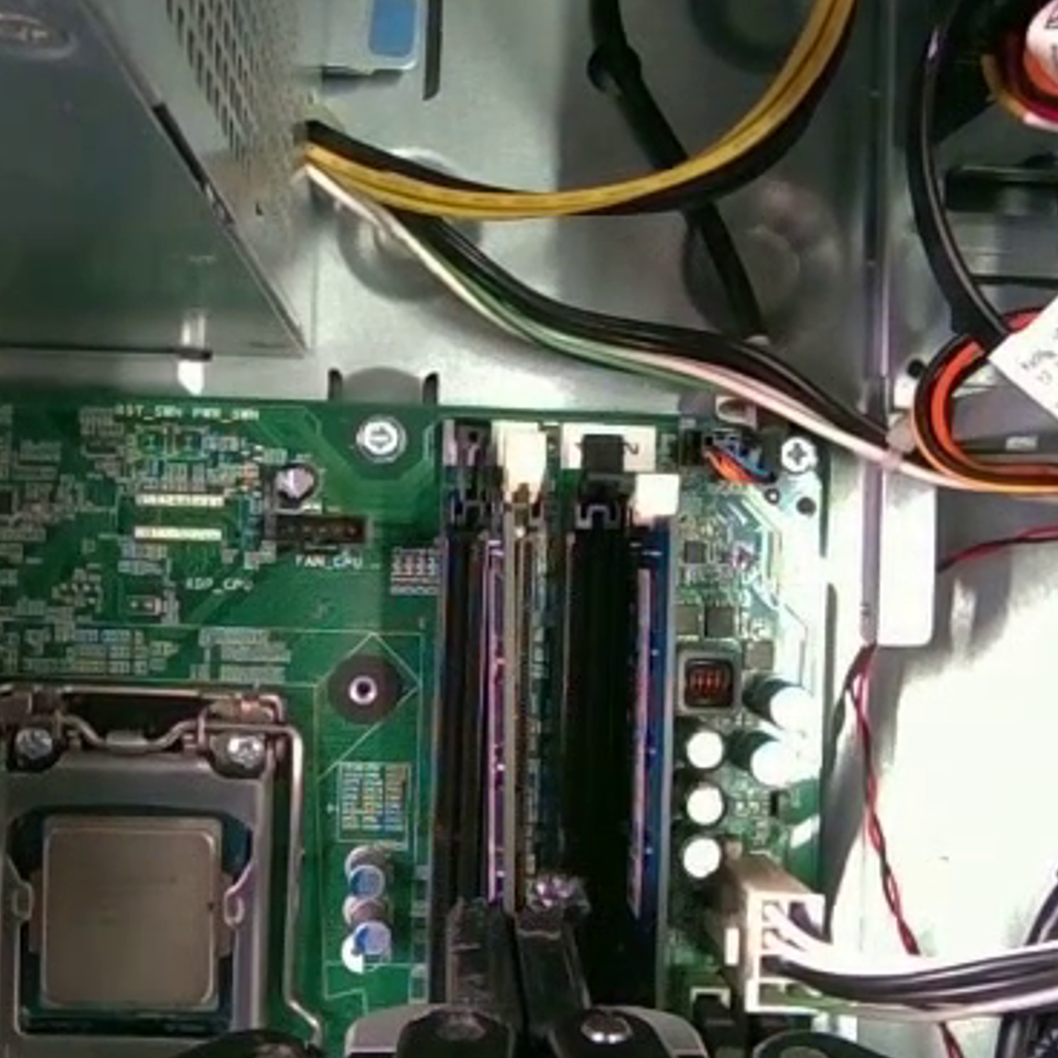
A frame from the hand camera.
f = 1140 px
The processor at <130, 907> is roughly 3 centimeters across.
